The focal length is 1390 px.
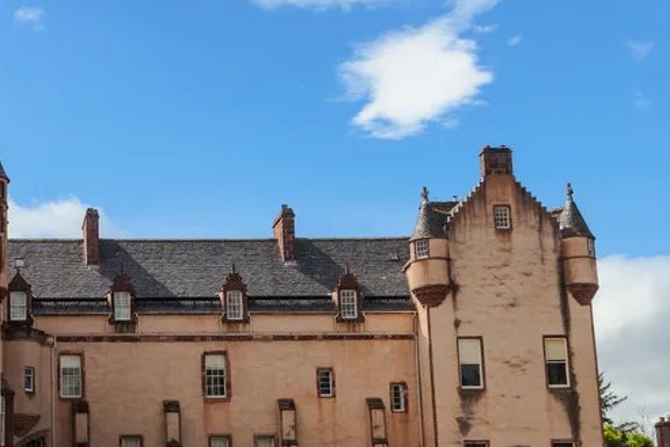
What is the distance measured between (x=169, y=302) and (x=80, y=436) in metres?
8.39

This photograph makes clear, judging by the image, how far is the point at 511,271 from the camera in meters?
68.3

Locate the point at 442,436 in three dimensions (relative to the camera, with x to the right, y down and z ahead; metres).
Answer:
(4.95, 9.98, 66.02)

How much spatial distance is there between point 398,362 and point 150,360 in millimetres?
12276

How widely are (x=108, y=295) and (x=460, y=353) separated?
17479 mm

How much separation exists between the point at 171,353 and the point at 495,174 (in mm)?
18085

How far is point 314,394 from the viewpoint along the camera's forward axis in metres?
68.9

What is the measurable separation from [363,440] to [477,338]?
7.44 m

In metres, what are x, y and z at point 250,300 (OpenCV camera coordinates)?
(-4.24, 3.91, 70.24)

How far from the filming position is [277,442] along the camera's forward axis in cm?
6798

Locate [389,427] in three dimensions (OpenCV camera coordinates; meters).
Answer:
(2.61, 9.94, 68.54)

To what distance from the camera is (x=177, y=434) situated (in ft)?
219

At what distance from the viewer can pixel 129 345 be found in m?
68.1

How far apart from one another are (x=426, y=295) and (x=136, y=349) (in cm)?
1434

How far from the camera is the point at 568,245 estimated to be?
68410 mm

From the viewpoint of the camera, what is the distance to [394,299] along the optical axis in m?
70.8

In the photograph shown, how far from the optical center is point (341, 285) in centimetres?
7012

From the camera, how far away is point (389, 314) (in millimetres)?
69895
